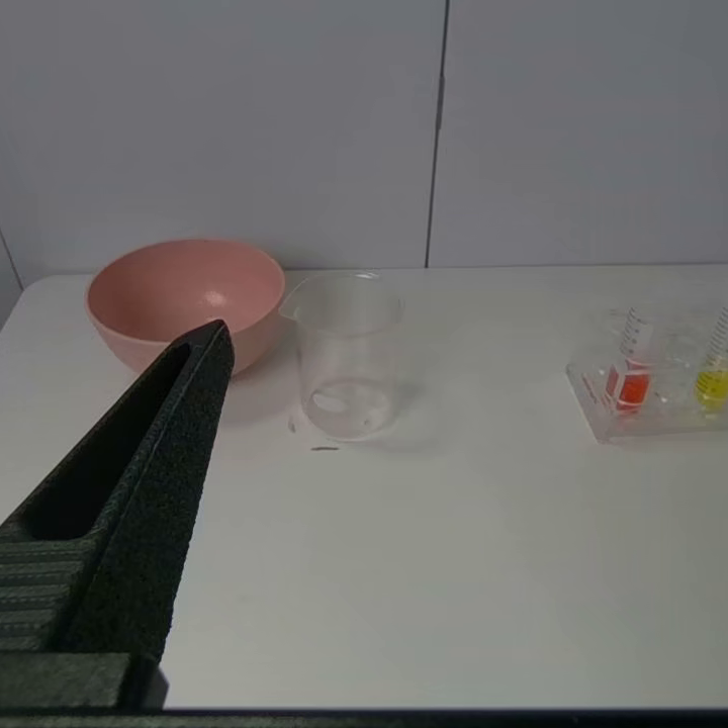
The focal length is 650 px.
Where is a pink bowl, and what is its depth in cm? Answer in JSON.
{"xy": [179, 284], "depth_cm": 56.2}
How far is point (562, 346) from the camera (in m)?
0.590
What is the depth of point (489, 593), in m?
0.409
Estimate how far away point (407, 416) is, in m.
0.514
